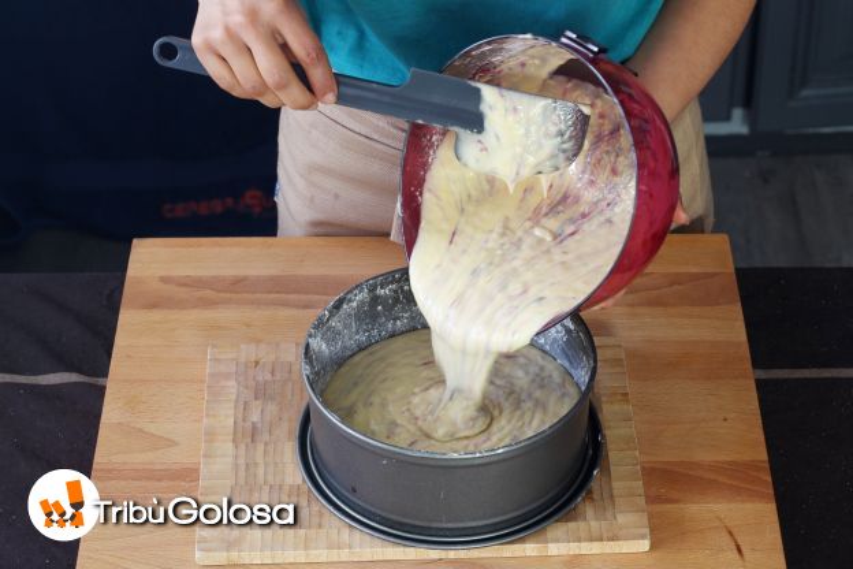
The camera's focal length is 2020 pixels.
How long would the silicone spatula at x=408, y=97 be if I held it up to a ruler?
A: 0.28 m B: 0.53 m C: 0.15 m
A
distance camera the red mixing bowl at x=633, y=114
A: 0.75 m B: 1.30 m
B
